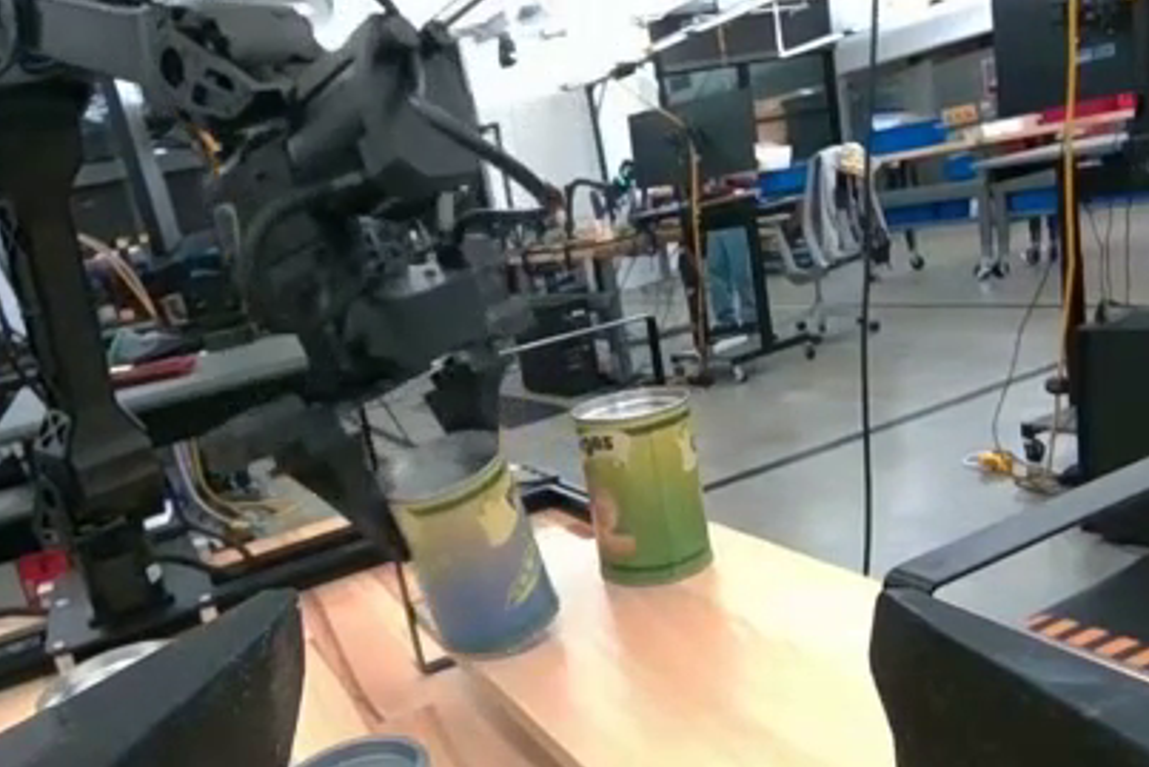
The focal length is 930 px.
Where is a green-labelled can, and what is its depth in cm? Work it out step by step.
Location: (651, 483)
Opposite edges: (590, 497), (699, 475)
Size in the image = sqrt((699 - 590)**2 + (497 - 475)**2) = 111 px
True size ~ 6.2 cm
Distance = focal length * true size / size in the image = 930 * 6.2 / 111 = 51.9 cm
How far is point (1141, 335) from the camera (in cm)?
204.1
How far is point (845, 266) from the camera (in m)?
5.049
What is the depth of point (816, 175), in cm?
455.3
